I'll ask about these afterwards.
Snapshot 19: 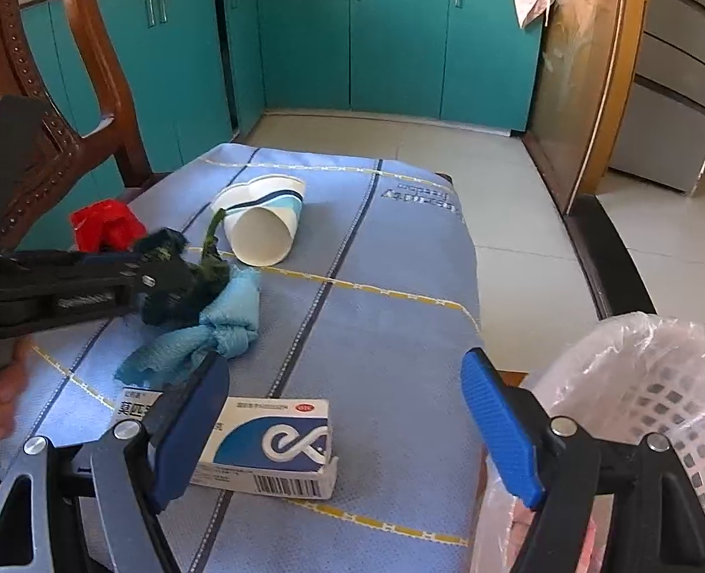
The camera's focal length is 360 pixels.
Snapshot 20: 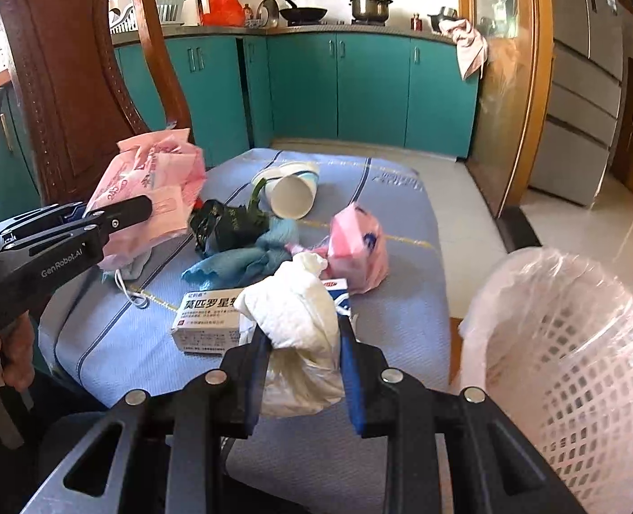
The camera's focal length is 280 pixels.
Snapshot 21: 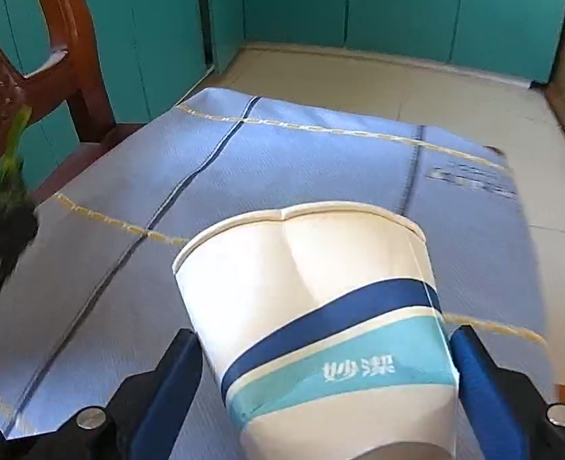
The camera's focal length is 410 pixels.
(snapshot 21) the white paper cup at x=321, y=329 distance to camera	10.4 centimetres
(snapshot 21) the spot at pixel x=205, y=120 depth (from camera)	38.4 centimetres
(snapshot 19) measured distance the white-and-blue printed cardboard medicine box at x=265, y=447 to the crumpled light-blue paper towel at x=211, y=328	8.5 centimetres
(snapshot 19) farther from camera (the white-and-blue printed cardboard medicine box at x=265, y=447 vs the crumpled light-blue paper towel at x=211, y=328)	the crumpled light-blue paper towel
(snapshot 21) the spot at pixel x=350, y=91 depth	133.2 centimetres
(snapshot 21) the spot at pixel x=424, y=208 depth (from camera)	27.6 centimetres
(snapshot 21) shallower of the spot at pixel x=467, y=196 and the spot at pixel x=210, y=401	the spot at pixel x=210, y=401
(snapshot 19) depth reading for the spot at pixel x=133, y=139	37.1 centimetres
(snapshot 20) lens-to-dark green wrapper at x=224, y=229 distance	22.8 centimetres
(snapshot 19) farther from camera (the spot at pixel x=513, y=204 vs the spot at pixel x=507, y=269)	the spot at pixel x=513, y=204
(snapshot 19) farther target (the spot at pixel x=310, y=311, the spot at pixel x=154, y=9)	the spot at pixel x=154, y=9
